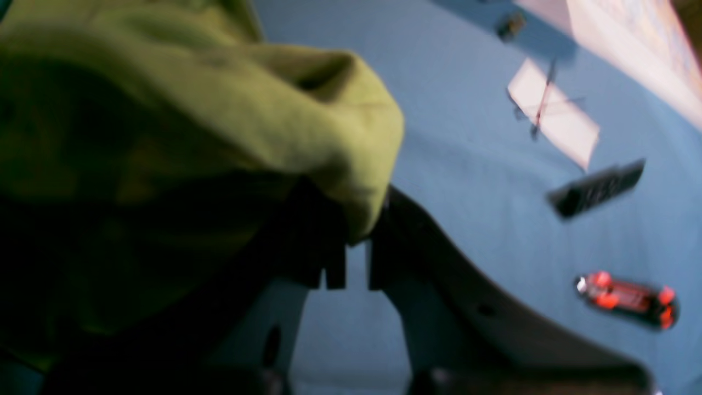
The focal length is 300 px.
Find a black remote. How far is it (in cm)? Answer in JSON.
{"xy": [597, 188], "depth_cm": 33.0}
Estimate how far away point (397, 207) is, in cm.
8.8
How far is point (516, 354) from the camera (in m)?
0.046
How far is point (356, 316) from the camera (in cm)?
21.8
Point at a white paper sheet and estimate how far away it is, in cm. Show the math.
Location: (554, 117)
Endpoints: (514, 75), (592, 151)
Apparent size = sqrt((592 - 514)^2 + (151 - 75)^2) = 109 px
True size: about 14.4 cm
Distance = focal length * true size / apparent size = 300 * 14.4 / 109 = 39.6 cm
